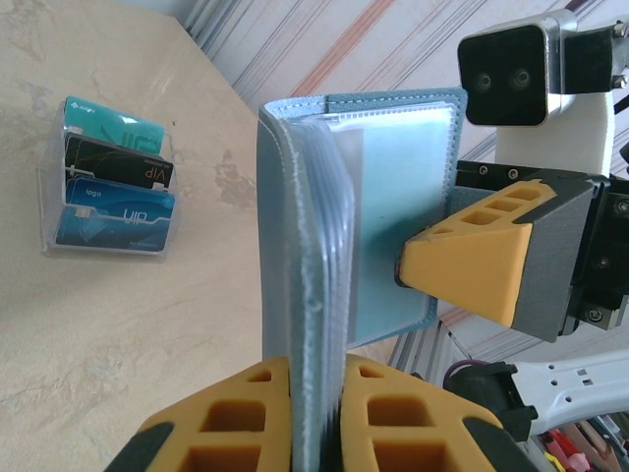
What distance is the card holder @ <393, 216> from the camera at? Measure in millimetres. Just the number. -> 130
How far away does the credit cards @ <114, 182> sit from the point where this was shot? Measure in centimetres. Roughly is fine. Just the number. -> 33
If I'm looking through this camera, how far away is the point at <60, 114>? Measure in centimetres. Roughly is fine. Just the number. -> 33
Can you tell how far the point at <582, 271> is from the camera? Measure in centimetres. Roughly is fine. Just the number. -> 15
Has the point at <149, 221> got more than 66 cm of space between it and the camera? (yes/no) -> no
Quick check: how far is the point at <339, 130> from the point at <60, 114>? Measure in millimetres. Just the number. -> 319
